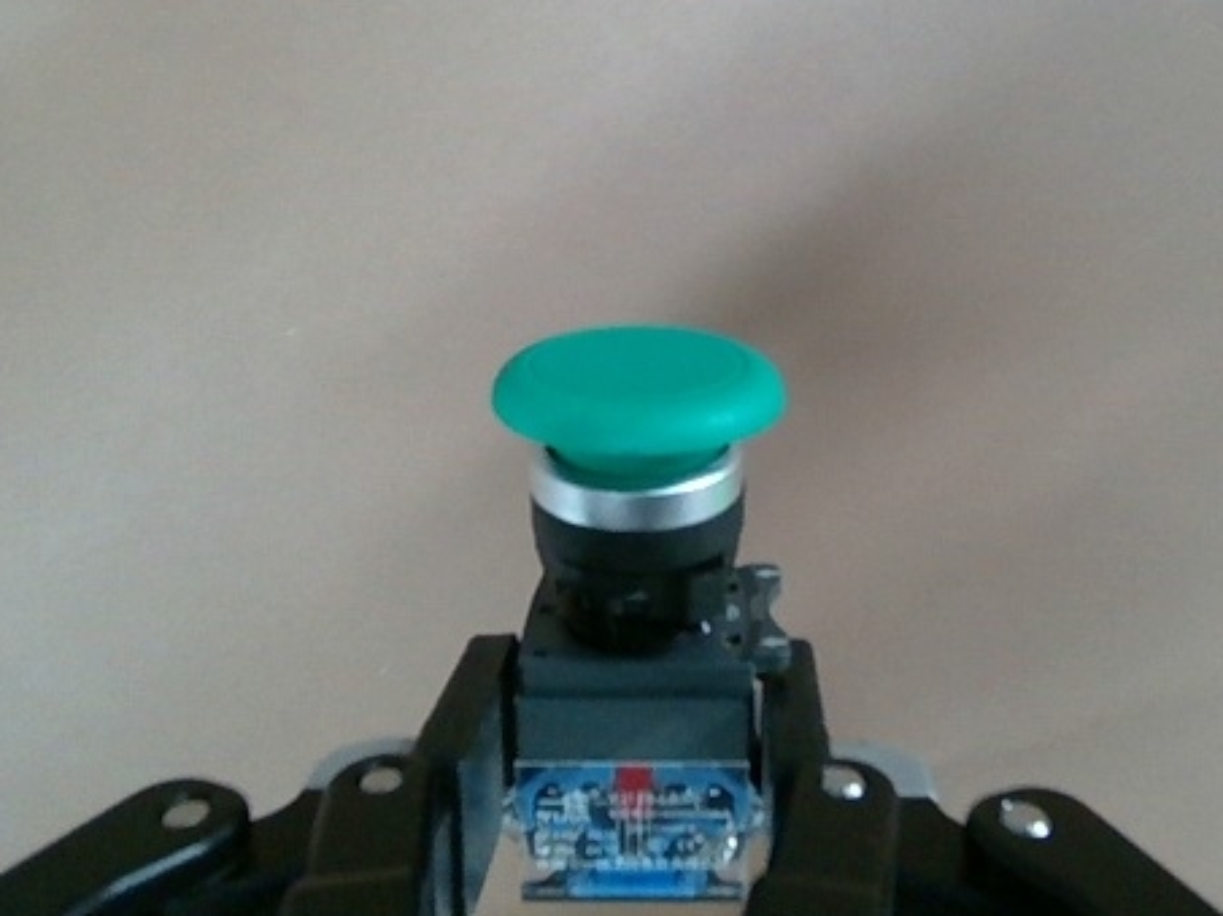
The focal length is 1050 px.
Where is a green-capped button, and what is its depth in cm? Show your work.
Location: (638, 406)
Opposite edges: (495, 408), (784, 408)
Size in pixels = 784 - 495 = 289 px
Real size: about 3.9 cm
Distance = focal length * real size / size in pixels = 1050 * 3.9 / 289 = 14.2 cm
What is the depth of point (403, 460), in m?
0.452
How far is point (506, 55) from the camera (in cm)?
40.1
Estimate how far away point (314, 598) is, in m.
0.475
